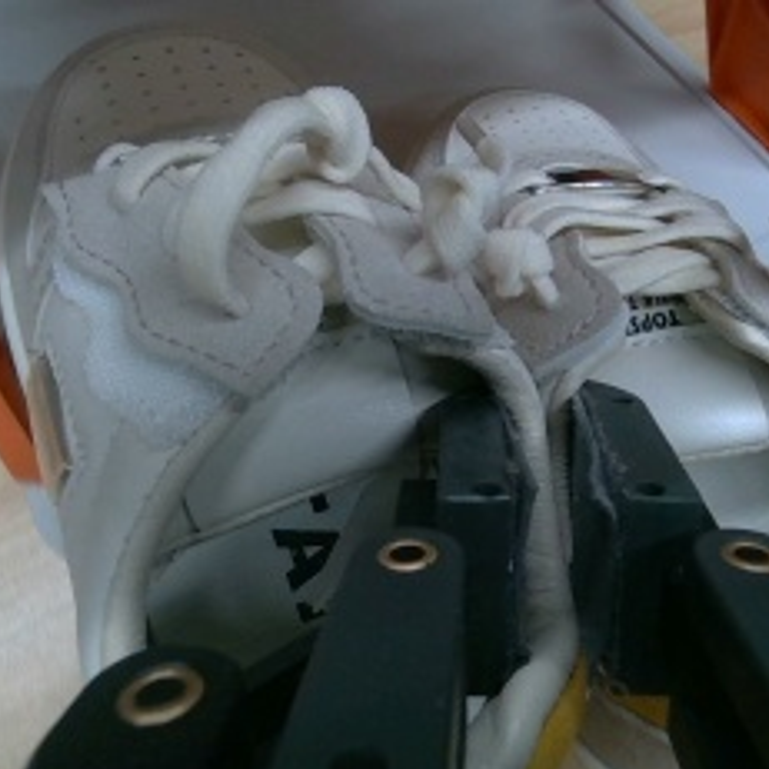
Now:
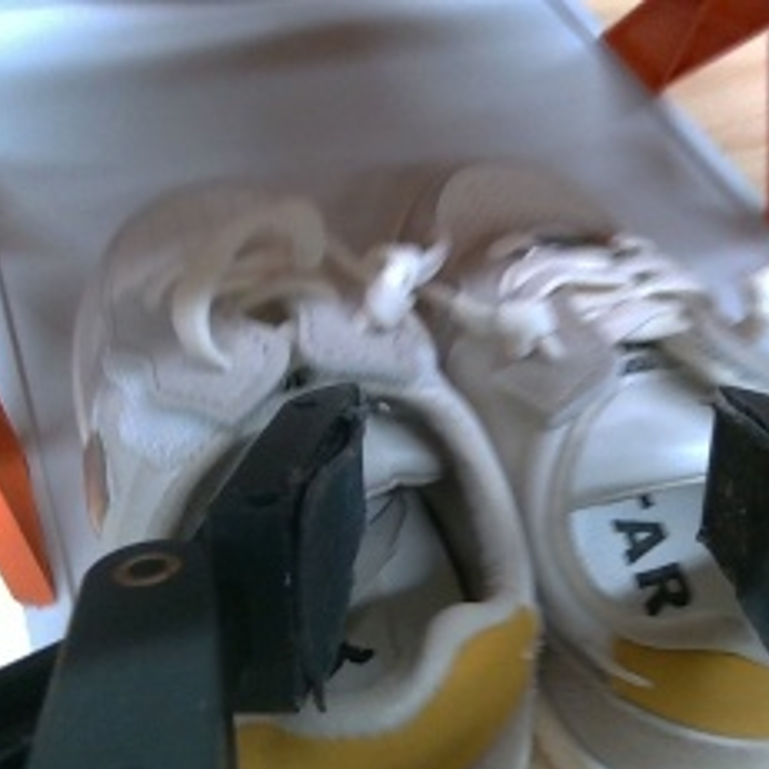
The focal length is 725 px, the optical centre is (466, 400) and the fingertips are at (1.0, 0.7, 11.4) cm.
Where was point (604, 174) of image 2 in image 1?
[551, 61]
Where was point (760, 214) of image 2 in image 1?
[704, 89]
